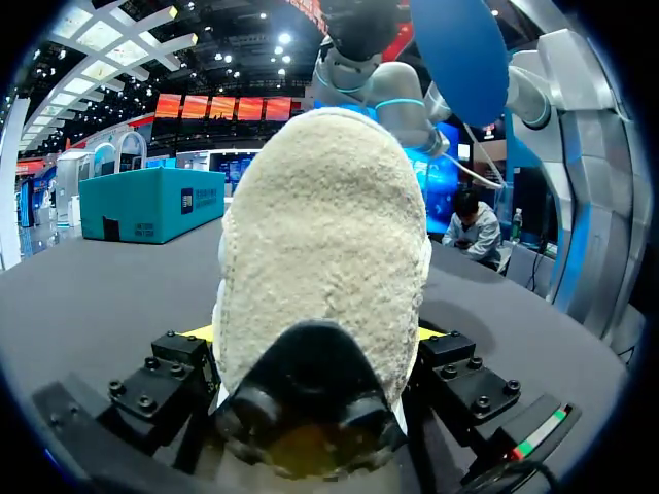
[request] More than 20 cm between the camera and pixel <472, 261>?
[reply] Yes
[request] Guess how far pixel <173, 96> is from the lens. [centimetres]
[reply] I'd estimate 337.0 cm.
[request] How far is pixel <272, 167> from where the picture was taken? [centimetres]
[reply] Maybe 5.5 cm.
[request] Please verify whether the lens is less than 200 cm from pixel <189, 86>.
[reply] No
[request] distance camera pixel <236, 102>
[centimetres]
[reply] Pixel <236, 102> sits about 390.8 cm away.
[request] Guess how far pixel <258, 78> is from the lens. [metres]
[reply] It's about 3.748 m away.
